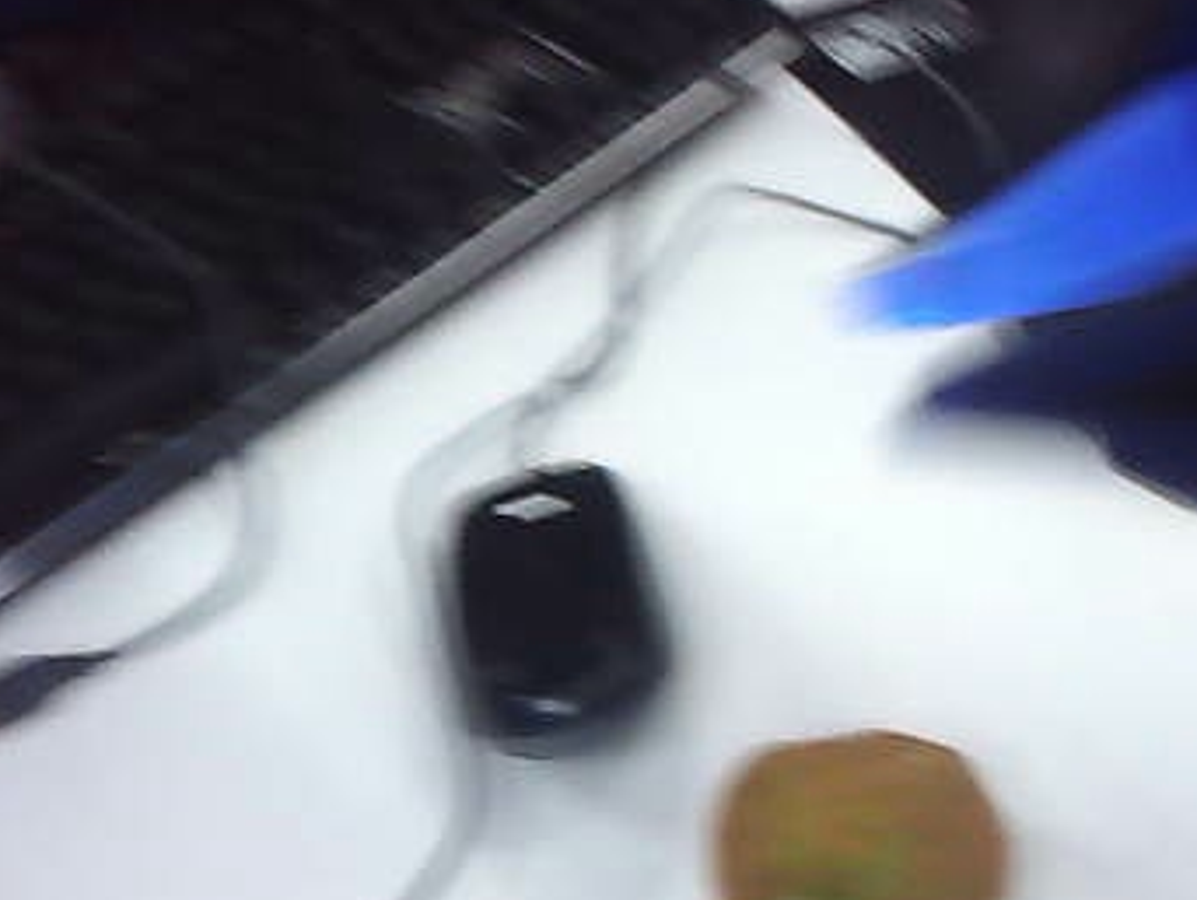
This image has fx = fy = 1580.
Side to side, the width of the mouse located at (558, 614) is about 5 centimeters.
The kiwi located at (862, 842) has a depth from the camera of 34 centimeters.
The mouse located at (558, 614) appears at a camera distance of 39 centimeters.
